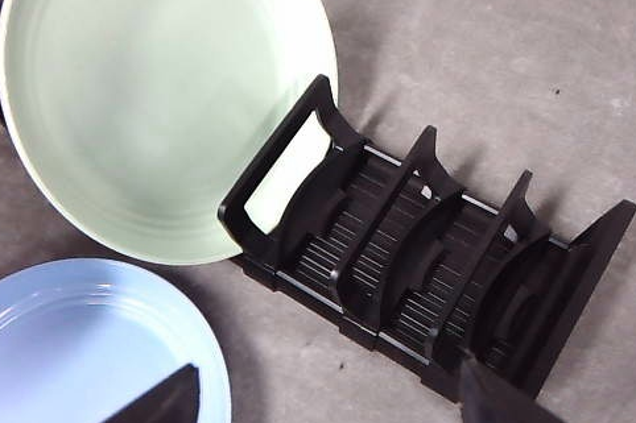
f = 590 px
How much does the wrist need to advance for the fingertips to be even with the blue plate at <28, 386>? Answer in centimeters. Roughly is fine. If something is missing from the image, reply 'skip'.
20 cm
